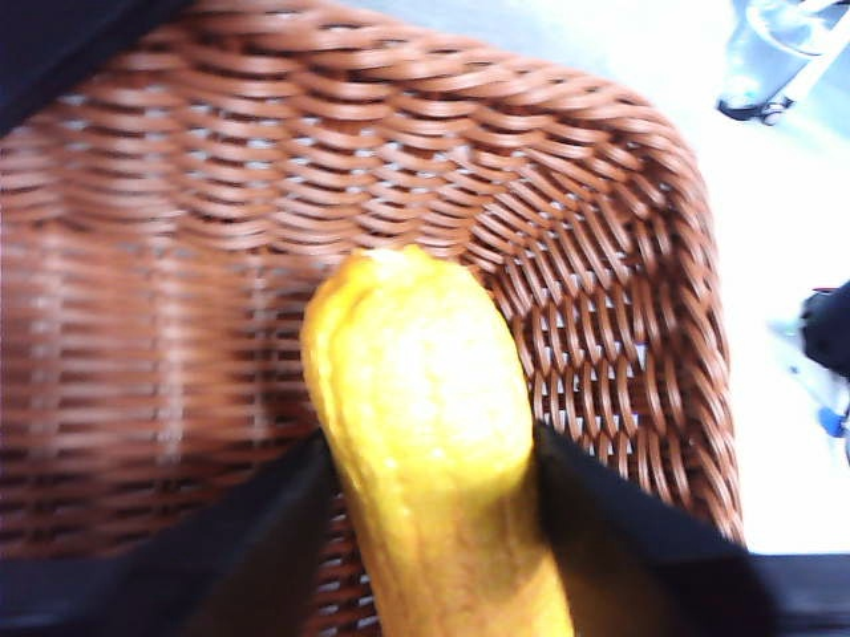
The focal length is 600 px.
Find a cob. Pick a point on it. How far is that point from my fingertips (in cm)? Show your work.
Where the fingertips would meet: pixel (434, 441), depth ≈ 13.3 cm
Cob: pixel (425, 425), depth ≈ 13.1 cm
Ahead = object depth − fingertip depth = 13.1 − 13.3 = -0.2 cm
Right of the fingertips ≈ -0.2 cm
Down from the fingertips ≈ -0.4 cm
Straight-line distance = √(ahead² + right² + down²) = √((-0.2)² + (-0.2)² + (-0.4)²) = 0.5 cm
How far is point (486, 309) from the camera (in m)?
0.146
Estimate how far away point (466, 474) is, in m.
0.134
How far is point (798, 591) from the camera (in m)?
0.082
